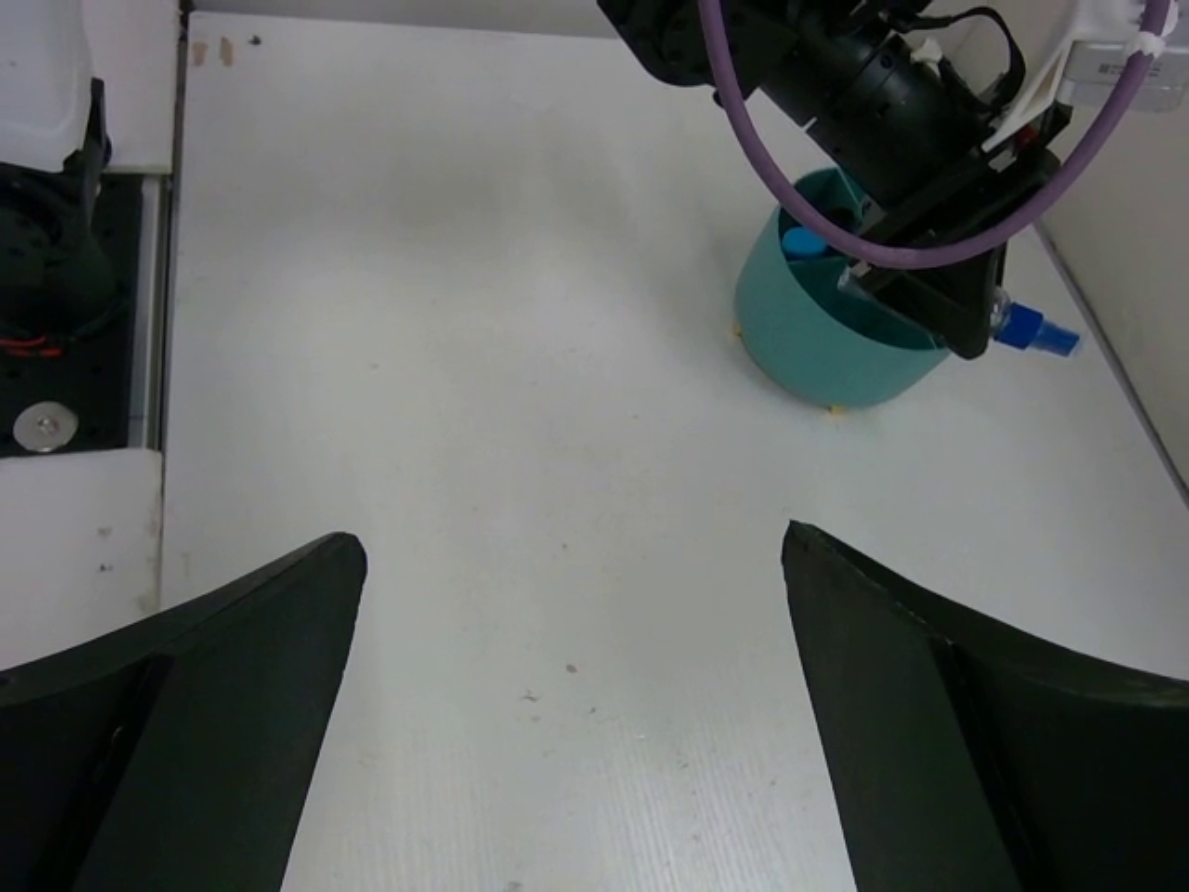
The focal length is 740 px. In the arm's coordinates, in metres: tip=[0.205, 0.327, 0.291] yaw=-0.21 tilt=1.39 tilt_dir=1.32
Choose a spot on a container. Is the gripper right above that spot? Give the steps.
Container: pixel (818, 344)
Where the gripper would land: (472, 737)
Gap right in the image ~ 0.187 m
Gap up in the image ~ 0.219 m
Image right, in the arm's axes = (cos(yaw), sin(yaw)) = (cos(-0.21), sin(-0.21)) = (0.978, -0.208)
Image up, in the arm's axes = (-sin(yaw), cos(yaw)) = (0.208, 0.978)
Move = gap right * image right + gap up * image up = 0.187 * (0.978, -0.208) + 0.219 * (0.208, 0.978) = (0.228, 0.175) m
Goal = tip + move = (0.205, 0.327) + (0.228, 0.175) = (0.433, 0.502) m
Distance to move = sqrt(0.228**2 + 0.175**2) = 0.287 m
Lined up (within 0.02 m)? 0.287 >= 0.02, so no
